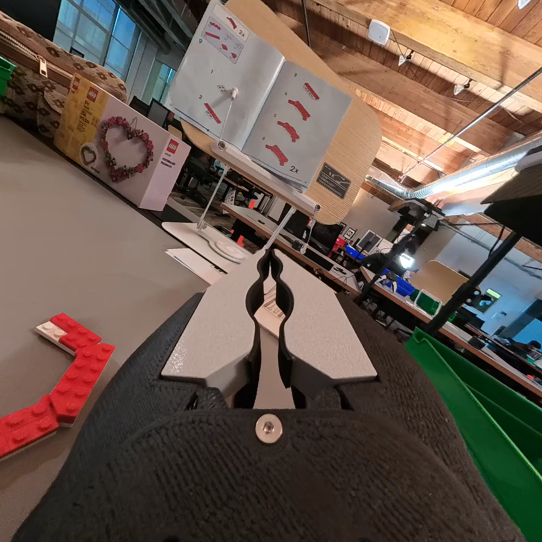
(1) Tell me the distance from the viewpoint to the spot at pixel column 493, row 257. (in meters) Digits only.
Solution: 0.442
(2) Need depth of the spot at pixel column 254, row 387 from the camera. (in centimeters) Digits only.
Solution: 20.1
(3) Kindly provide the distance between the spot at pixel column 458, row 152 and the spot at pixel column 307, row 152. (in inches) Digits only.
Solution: 234.0
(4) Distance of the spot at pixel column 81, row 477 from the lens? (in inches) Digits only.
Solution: 1.8
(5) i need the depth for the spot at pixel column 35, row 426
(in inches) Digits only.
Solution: 4.2
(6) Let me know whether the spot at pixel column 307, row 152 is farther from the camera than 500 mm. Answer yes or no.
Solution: no
